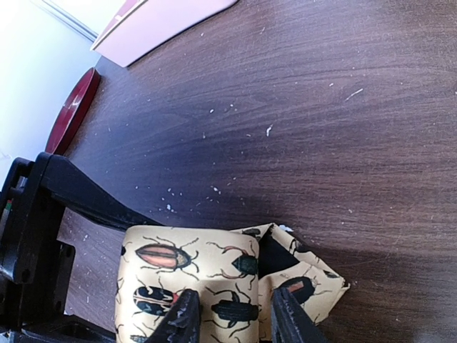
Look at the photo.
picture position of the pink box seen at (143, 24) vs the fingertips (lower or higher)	Higher.
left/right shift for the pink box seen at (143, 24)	Left: 0.14 metres.
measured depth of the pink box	0.31 metres.
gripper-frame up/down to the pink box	Up: 0.17 metres.
